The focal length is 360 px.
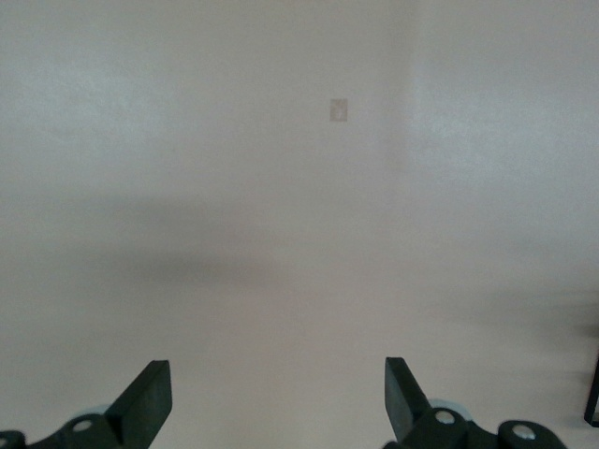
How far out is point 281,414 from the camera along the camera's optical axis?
574 mm

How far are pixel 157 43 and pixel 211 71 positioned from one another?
81 mm

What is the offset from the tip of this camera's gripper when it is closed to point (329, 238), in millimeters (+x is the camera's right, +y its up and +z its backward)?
(50, 47, -358)

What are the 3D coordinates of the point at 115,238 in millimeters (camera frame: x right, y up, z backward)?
(-275, -15, -531)

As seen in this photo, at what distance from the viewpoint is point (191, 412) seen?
57.7cm

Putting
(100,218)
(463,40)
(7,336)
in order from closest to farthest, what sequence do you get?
(463,40)
(100,218)
(7,336)

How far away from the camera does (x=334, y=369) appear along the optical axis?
557mm

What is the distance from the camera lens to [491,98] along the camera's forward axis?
484mm

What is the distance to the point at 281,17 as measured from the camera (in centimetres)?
47.3

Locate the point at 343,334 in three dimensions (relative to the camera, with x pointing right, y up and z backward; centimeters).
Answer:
(6.1, -16.0, -54.7)

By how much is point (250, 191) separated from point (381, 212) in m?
0.188

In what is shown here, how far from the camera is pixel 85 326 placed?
556 mm

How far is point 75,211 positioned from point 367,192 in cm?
42.4

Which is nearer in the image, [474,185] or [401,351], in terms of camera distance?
[474,185]

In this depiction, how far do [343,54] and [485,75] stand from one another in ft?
0.624

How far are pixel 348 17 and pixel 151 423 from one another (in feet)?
1.641

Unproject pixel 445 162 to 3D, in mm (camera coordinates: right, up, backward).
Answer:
(197, 92, -500)

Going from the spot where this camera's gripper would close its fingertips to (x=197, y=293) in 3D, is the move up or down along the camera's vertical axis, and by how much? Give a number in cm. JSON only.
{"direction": "down", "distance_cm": 3.5}

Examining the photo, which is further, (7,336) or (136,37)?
(7,336)

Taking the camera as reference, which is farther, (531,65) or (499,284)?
(499,284)

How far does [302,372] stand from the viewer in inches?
22.04

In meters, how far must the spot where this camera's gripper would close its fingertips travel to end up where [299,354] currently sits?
0.412

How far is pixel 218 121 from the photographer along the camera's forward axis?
19.61 inches

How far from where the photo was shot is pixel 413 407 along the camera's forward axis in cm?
11.4

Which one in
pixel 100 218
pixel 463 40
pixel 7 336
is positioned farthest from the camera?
pixel 7 336

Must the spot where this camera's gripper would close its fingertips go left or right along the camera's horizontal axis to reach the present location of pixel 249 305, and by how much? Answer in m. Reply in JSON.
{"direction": "left", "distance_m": 0.069}

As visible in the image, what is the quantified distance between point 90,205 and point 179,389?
0.314m
